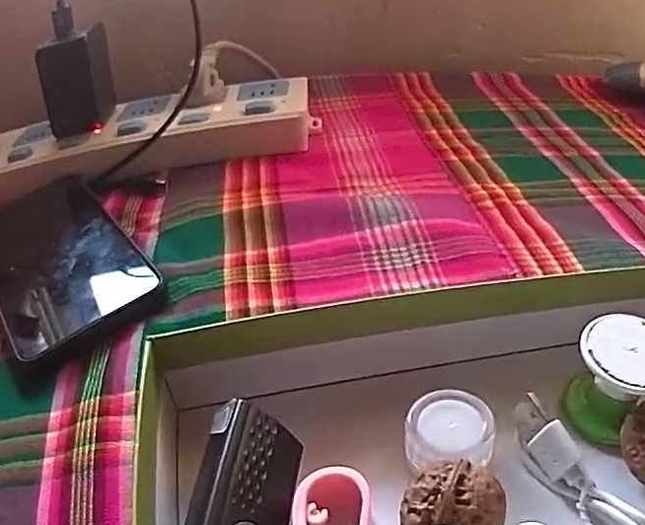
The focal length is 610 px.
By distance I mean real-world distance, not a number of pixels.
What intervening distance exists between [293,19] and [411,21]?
0.100m

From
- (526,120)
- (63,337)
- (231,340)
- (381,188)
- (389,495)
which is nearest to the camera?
(389,495)

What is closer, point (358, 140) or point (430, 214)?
point (430, 214)

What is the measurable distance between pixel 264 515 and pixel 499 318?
105mm

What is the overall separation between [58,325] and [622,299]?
9.03 inches

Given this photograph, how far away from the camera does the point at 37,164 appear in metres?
0.360

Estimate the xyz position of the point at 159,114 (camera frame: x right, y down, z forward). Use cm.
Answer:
(-11.1, -9.9, 38.7)

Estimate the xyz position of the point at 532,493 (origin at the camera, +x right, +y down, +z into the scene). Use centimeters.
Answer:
(6.3, 7.0, 16.7)

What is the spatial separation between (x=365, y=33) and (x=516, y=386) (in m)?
0.389

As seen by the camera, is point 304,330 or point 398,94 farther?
point 398,94

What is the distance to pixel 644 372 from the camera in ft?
0.535

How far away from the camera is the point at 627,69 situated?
1.461ft

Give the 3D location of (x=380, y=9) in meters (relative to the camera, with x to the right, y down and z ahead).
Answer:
(0.037, -0.219, 0.494)

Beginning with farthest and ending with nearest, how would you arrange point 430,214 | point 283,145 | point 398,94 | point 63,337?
1. point 398,94
2. point 283,145
3. point 430,214
4. point 63,337

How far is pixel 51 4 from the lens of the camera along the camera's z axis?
0.452 metres

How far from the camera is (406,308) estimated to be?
0.198m

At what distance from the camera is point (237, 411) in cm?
16.9

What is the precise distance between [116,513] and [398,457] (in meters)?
0.095

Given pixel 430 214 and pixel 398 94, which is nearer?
pixel 430 214

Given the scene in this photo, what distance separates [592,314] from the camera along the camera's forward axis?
0.208 m

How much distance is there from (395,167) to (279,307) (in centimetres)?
13.7

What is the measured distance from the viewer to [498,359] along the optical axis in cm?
21.3

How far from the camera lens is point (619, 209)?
0.998ft
